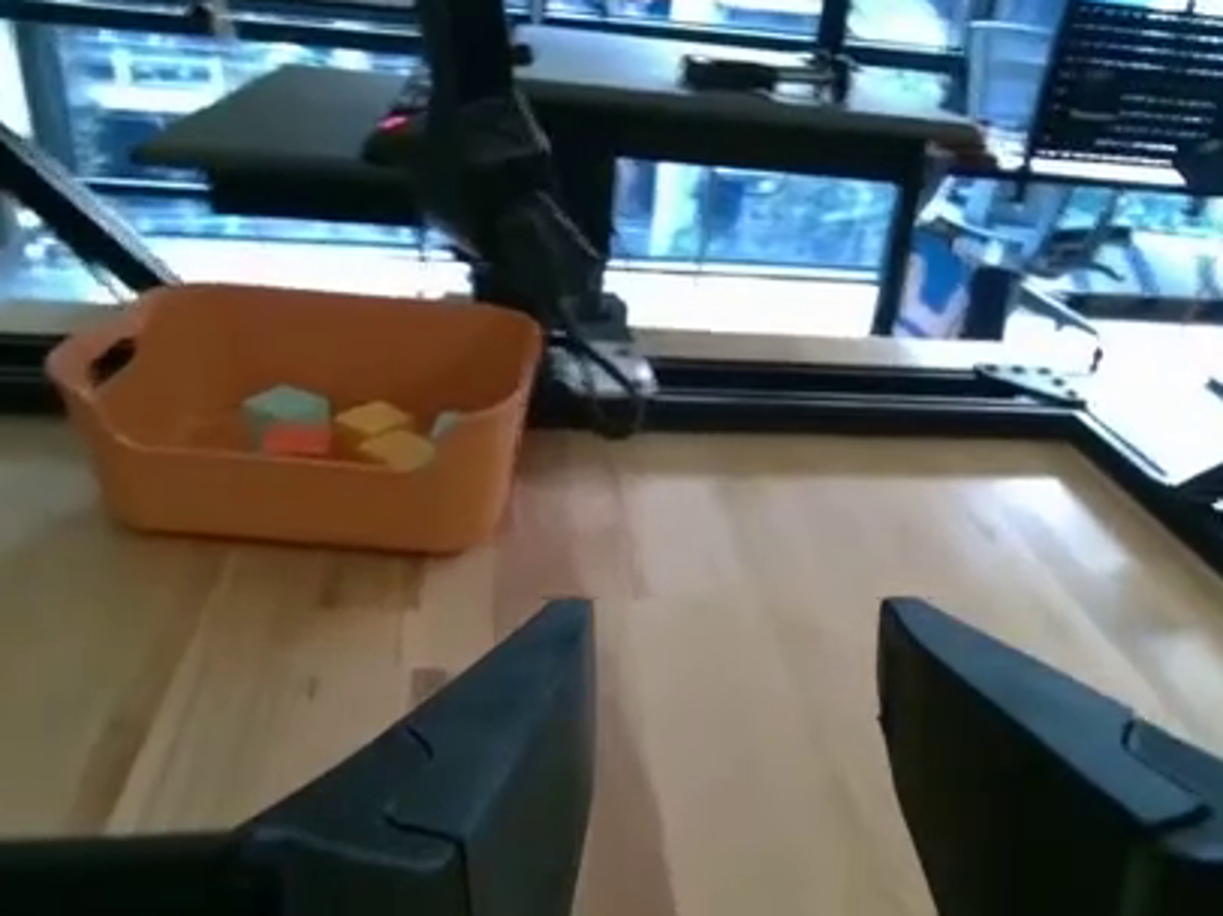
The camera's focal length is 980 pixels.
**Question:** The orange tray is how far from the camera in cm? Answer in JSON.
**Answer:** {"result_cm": 50.5}

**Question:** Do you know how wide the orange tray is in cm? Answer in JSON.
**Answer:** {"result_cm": 19.0}

